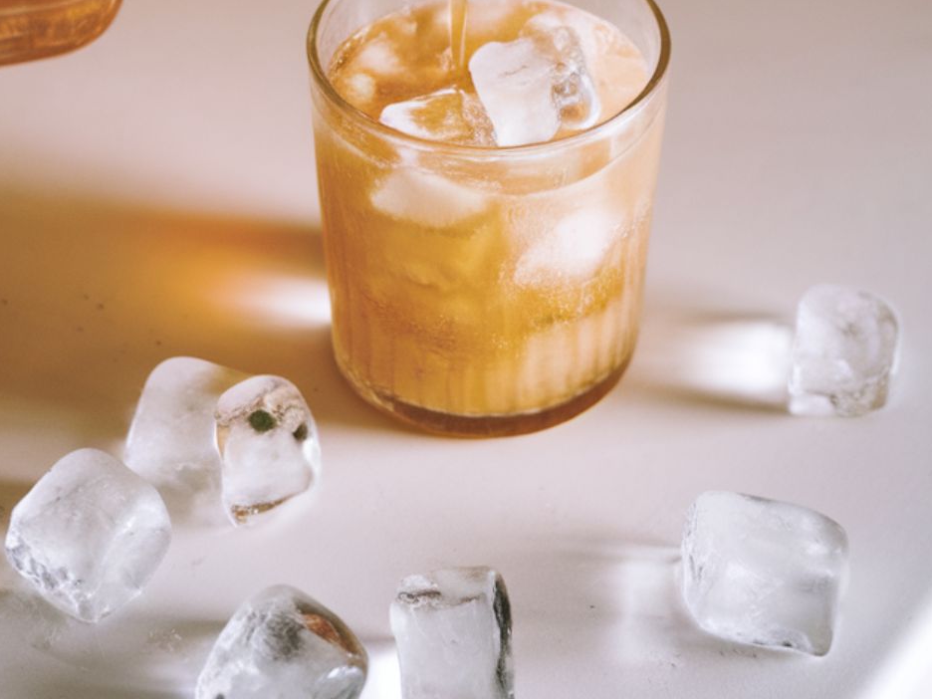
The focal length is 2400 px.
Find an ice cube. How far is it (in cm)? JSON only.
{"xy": [89, 534], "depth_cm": 50.9}
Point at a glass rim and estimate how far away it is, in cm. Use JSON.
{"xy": [467, 147], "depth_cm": 50.3}
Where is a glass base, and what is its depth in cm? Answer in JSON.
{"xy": [488, 420], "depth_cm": 54.8}
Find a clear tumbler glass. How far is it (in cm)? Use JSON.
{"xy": [488, 219], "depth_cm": 51.3}
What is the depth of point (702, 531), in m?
0.512
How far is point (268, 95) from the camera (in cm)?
65.8
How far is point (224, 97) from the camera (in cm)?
65.8
